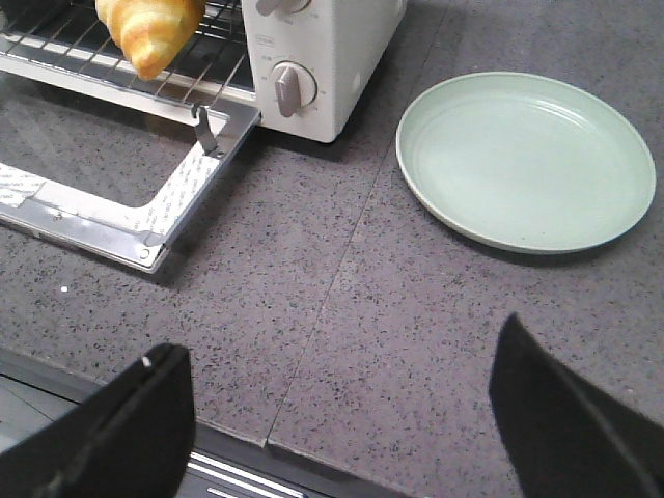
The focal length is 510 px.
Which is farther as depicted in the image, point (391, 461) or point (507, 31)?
point (507, 31)

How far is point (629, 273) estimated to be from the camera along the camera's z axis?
360 mm

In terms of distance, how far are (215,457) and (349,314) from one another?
0.122m

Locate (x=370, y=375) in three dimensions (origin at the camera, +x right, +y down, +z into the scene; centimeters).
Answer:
(2.2, 8.5, 31.6)

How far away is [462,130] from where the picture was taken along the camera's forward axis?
0.441 meters

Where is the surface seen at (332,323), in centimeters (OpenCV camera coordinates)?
(-0.2, 5.6, 33.7)

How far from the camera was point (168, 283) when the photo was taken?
35.6 cm

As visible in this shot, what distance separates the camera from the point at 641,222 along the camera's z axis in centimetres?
38.7

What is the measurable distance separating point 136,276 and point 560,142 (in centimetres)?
35.4

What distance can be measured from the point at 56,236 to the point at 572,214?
1.213 ft

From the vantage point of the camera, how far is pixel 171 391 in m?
0.103

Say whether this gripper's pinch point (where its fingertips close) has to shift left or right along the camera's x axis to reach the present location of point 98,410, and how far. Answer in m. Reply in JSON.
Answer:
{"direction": "left", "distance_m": 0.040}

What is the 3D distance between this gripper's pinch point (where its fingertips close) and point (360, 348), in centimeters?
21.4

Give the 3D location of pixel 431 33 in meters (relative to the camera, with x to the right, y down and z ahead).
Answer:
(0.102, -0.218, 0.544)

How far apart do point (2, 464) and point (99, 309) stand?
0.297 m

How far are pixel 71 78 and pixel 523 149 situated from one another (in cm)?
39.0

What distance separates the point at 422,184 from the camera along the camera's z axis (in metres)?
0.400

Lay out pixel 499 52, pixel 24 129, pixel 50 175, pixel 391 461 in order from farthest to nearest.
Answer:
1. pixel 499 52
2. pixel 24 129
3. pixel 50 175
4. pixel 391 461

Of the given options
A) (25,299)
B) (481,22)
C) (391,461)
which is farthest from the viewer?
(481,22)

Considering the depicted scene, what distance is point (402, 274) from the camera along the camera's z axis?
1.181 feet

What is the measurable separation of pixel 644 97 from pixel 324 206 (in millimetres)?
326

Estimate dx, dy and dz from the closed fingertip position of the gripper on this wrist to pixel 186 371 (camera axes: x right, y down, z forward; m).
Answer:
(-0.033, -0.003, -0.006)

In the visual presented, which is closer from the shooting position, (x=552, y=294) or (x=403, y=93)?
(x=552, y=294)

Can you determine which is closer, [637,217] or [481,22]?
[637,217]

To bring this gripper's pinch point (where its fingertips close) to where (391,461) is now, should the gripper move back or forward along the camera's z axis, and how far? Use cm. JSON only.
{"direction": "forward", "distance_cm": 16.8}

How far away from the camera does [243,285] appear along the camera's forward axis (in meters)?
0.355

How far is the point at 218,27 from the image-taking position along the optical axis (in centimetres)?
48.1
